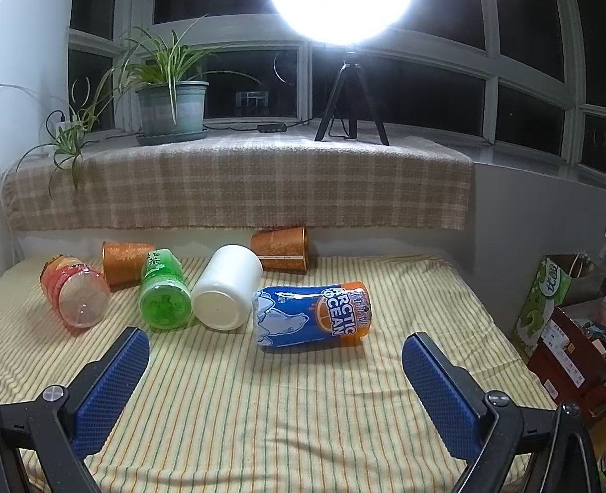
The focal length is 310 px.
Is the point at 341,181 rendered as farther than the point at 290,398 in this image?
Yes

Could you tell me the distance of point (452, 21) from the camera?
100.2 centimetres

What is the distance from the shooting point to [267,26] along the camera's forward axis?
3.219 feet

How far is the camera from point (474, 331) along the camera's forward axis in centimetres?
36.6

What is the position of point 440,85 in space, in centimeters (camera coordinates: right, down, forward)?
(64.8, -72.1, 116.3)

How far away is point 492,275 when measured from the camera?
0.62m

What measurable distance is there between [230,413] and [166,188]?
1.197 feet

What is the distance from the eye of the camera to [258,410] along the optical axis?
0.26m

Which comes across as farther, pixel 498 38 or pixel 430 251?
pixel 498 38

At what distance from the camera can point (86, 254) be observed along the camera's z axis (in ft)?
1.65

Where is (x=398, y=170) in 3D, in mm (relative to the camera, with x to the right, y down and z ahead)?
(163, -126, 487)

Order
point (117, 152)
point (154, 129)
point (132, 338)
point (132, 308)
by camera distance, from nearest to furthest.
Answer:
point (132, 338)
point (132, 308)
point (117, 152)
point (154, 129)

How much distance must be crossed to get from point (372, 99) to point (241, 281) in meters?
0.40

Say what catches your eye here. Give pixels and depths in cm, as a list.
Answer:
- potted plant (171,106): 48.6 cm
- white cup (227,293): 33.5 cm
- green cup (164,296): 33.4 cm
- red translucent cup (75,296): 30.6 cm
- striped cloth-covered tabletop (271,418): 25.4 cm

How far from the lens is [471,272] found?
603 millimetres

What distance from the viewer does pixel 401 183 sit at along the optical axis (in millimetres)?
496

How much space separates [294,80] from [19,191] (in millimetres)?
1069

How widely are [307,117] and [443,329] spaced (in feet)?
3.37
